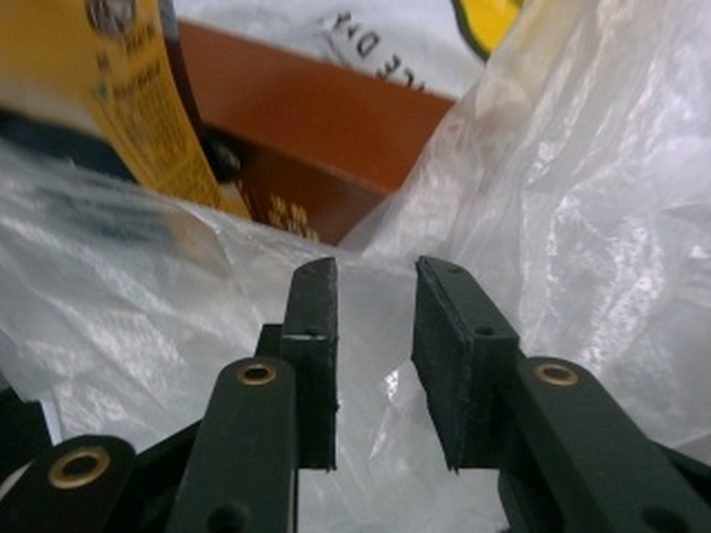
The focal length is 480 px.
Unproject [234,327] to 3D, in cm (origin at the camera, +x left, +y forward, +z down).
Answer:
(3.4, 13.3, 1.7)

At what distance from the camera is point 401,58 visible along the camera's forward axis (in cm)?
25.4

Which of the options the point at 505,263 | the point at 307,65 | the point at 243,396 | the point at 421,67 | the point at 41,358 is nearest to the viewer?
the point at 243,396

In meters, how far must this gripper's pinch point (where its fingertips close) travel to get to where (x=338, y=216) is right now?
0.04

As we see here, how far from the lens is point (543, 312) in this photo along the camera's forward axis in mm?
122

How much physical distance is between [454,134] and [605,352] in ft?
0.22

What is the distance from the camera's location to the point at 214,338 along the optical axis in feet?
0.44

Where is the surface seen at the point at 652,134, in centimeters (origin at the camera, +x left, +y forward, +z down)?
(-8.0, 13.4, -3.6)

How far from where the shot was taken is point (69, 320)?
0.444 ft

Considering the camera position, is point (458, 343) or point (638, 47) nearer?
point (458, 343)

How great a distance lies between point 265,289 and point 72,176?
2.13 inches

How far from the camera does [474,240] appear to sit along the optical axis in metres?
0.12

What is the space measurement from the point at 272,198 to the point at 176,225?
6.0 centimetres

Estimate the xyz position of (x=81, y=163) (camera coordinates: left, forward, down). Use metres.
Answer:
(0.053, 0.091, -0.020)

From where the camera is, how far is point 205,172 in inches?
5.14

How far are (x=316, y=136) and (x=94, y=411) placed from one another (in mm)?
109

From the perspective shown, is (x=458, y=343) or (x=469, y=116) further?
(x=469, y=116)

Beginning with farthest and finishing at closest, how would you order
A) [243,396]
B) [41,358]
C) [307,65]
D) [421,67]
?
[421,67]
[307,65]
[41,358]
[243,396]

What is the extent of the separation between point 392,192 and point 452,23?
19.1cm

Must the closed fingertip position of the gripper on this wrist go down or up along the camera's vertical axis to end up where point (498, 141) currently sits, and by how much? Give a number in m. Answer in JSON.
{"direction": "up", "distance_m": 0.040}

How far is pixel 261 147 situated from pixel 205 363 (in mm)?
71

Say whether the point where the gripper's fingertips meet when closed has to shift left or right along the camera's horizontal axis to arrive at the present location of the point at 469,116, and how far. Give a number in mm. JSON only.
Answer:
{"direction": "right", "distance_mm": 28}

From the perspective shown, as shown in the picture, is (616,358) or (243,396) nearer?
(243,396)

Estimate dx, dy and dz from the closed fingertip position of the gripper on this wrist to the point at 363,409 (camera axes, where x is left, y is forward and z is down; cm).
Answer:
(0.2, 0.1, 2.7)

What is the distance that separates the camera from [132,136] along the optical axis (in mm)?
104

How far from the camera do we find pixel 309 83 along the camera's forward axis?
0.552ft

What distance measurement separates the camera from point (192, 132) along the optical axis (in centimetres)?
10.8
